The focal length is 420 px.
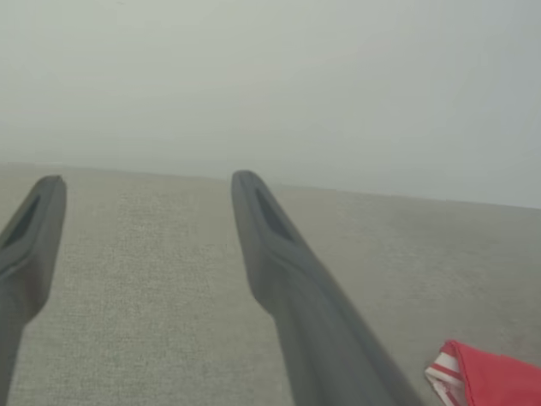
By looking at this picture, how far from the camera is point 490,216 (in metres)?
0.59

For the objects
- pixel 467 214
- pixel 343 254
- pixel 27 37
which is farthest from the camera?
pixel 467 214

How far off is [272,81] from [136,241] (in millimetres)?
371

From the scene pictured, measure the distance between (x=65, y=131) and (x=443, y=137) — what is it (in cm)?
62.2

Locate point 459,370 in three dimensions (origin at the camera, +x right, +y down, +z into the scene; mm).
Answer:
(124, 112, 329)

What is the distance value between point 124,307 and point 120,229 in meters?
0.09

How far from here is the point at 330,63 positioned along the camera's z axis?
642 mm

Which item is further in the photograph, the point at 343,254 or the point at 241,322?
the point at 343,254

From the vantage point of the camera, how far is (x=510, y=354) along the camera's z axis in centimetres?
36.3

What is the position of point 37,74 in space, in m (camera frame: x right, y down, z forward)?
(-0.314, -0.174, 0.511)

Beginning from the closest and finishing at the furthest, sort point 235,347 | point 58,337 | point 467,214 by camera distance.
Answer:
point 58,337
point 235,347
point 467,214

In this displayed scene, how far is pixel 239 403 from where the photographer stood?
255mm

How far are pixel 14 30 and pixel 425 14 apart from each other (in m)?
0.58

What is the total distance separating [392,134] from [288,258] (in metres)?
0.70

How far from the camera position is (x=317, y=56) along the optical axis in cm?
62.9

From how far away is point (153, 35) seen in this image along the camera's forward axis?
534 mm

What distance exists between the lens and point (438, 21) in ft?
2.17

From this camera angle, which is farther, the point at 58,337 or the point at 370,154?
the point at 370,154

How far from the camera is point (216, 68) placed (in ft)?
1.93

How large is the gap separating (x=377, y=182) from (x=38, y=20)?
0.61 meters

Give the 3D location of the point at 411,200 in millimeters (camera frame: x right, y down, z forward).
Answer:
(169, -5, 574)

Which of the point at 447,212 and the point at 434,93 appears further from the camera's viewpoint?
the point at 434,93

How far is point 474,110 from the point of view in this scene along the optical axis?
77.1 cm
